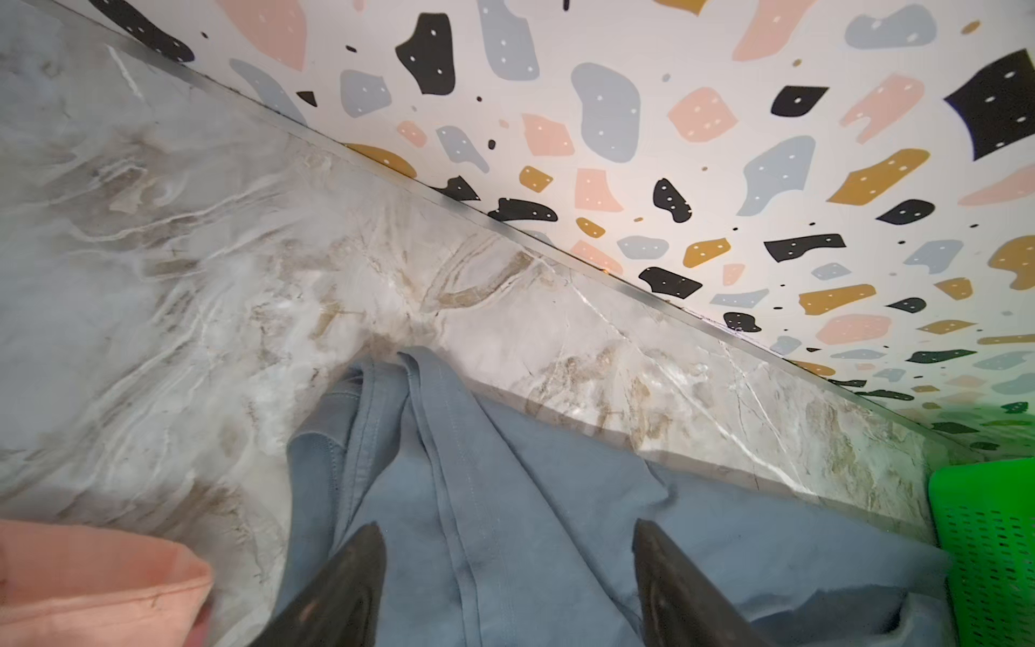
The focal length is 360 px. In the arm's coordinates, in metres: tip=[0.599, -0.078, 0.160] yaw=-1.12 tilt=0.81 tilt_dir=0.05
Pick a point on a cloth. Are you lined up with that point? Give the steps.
Cloth: pixel (504, 504)
Spot straight below the gripper: (419, 487)
Error right in the image ≈ 0.055 m
Error up in the image ≈ -0.012 m
Image right, in the arm's axes = (cos(yaw), sin(yaw)) = (cos(-1.12), sin(-1.12)) = (0.436, -0.900)
Image up, in the arm's axes = (-sin(yaw), cos(yaw)) = (0.900, 0.436)
Move = error right × image right + error up × image up = 0.055 × (0.436, -0.900) + (-0.012) × (0.900, 0.436) = (0.013, -0.055) m
New position = tip + move = (0.599, -0.078) + (0.013, -0.055) = (0.612, -0.133) m
Distance to move = √(0.013² + (-0.055)²) = 0.057 m
Lined up (within 0.02 m)? 0.057 ≥ 0.02, so no
